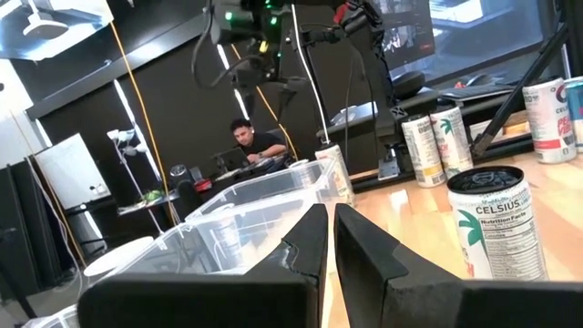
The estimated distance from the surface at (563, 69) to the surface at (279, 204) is 69.8 cm.
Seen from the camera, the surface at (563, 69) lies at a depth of 63.8 cm.
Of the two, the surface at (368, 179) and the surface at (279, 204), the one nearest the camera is the surface at (279, 204).
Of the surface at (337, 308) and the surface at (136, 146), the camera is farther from the surface at (136, 146).
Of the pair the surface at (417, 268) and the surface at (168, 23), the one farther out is the surface at (168, 23).
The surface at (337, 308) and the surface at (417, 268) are 36.0 cm apart.
